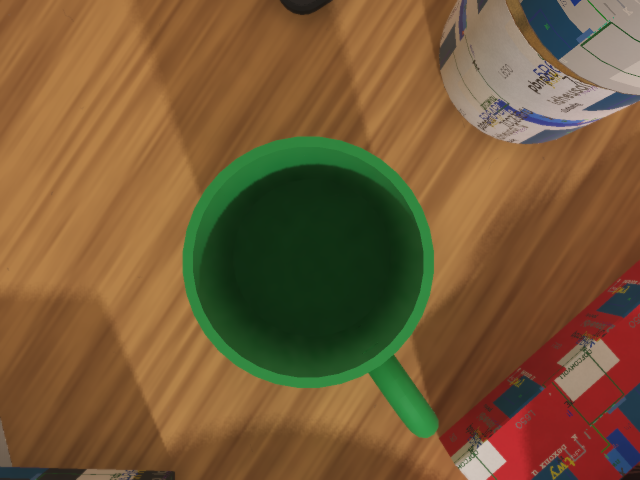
Prompt: depth of the mug at (313,269)
No need to be exact.
Response: 12 in.

Prompt: depth of pixel (165,372)
No need to be exact.
Response: 12 in.

Prompt: depth of pixel (134,53)
No need to be exact.
Response: 12 in.

Prompt: depth of pixel (383,292)
No need to be exact.
Response: 12 in.

Prompt: depth of pixel (565,414)
No need to be exact.
Response: 10 in.

Prompt: depth of pixel (520,18)
No need to be exact.
Response: 8 in.

Prompt: Checking: how far is pixel (339,334) from my camera right now? No need to be exact.
Response: 11 in.

Prompt: Checking: how far is pixel (523,339) from my camera right now? No need to be exact.
Response: 12 in.

